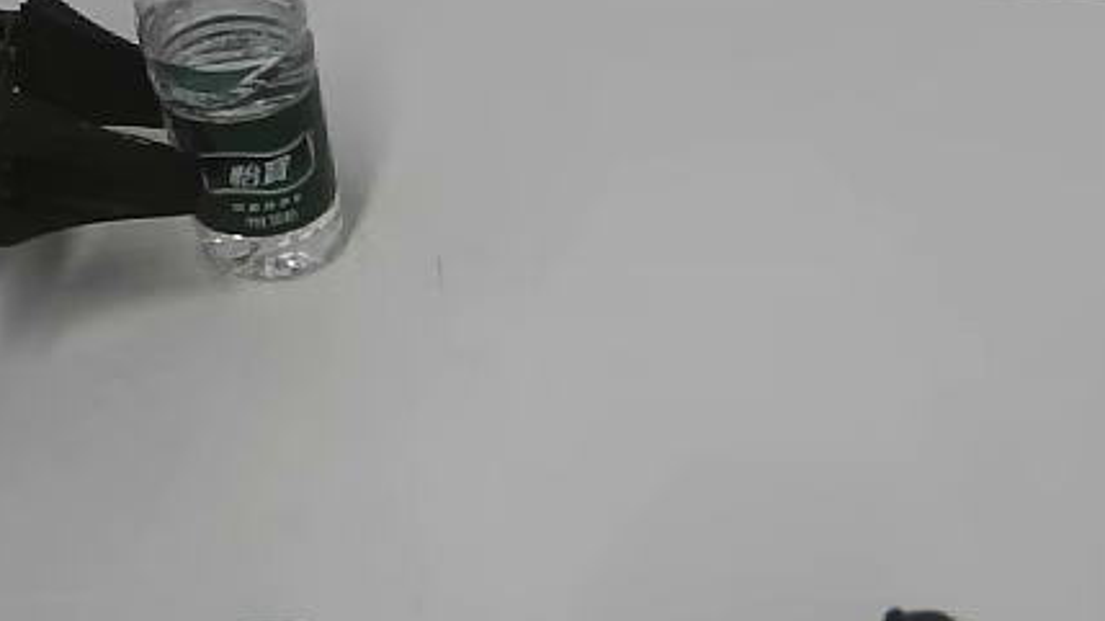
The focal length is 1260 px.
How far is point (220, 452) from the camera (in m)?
0.443
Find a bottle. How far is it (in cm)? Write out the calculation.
Pixel: (240, 106)
Endpoints: (157, 95), (315, 56)
Span in the image = sqrt((315 - 157)^2 + (95 - 56)^2) = 163 px
Physical span: about 5.6 cm
Distance = focal length * physical span / span in the image = 1260 * 5.6 / 163 = 43.3 cm
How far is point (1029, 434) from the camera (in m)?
0.466
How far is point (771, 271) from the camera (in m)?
0.517
